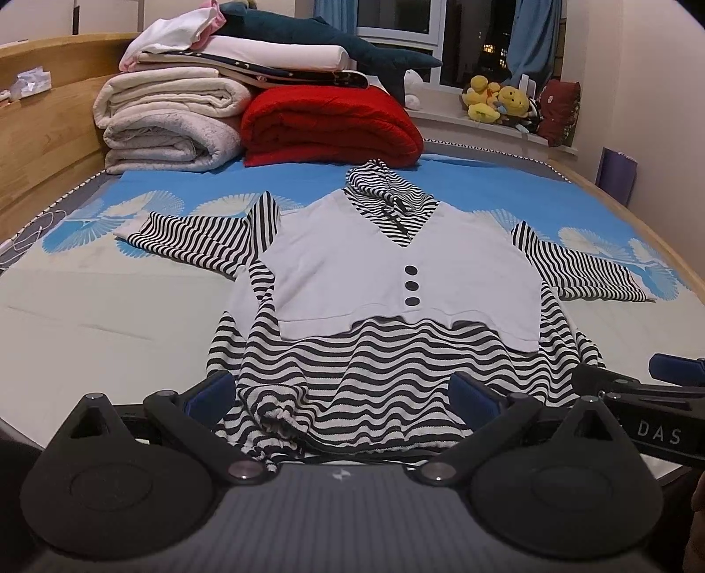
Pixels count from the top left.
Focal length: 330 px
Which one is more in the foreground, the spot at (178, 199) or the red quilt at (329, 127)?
The spot at (178, 199).
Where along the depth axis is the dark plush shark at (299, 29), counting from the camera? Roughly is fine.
Around 87 centimeters.
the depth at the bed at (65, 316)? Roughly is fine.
Around 40 centimeters.
